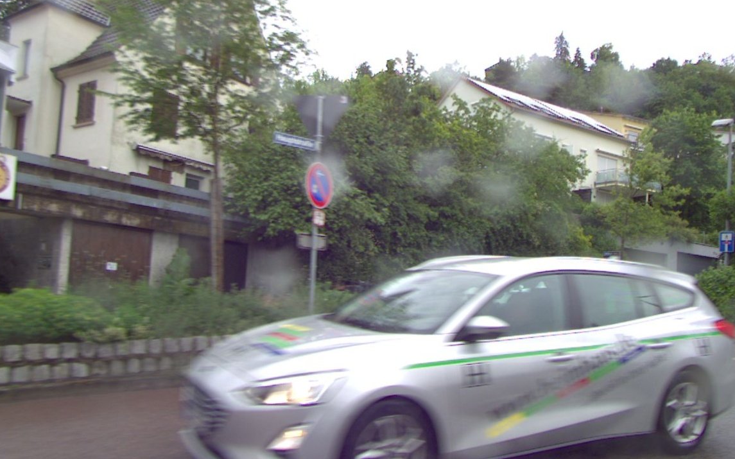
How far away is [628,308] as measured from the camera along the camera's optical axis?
498cm

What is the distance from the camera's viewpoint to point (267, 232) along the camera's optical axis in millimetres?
22559

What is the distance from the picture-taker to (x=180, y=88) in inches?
323

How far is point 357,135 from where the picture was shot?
21.0 m

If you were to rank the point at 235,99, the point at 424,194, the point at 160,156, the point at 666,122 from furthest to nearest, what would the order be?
the point at 666,122, the point at 424,194, the point at 160,156, the point at 235,99

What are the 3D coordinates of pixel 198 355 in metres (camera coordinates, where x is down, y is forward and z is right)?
(1.34, 6.91, -1.88)

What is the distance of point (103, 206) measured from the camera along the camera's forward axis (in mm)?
17195

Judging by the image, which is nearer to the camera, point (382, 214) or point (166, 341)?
point (166, 341)

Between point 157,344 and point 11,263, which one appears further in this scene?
point 11,263

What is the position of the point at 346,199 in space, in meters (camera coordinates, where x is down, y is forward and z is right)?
(-0.88, 19.83, -0.66)

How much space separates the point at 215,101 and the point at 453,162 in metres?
19.2

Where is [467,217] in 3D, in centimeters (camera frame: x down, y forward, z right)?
(-42, 2529, 397)

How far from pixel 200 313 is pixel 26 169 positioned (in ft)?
36.1

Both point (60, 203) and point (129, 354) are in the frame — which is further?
point (60, 203)

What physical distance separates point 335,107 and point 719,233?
666 inches

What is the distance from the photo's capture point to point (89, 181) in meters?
17.1

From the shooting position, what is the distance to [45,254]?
16.5 m

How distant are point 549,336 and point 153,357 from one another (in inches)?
166

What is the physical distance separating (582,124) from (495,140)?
23.8 meters

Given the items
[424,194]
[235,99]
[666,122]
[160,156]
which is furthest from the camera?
[666,122]

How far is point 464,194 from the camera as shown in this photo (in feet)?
94.5

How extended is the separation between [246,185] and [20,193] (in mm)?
6412

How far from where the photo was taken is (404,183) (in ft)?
80.4
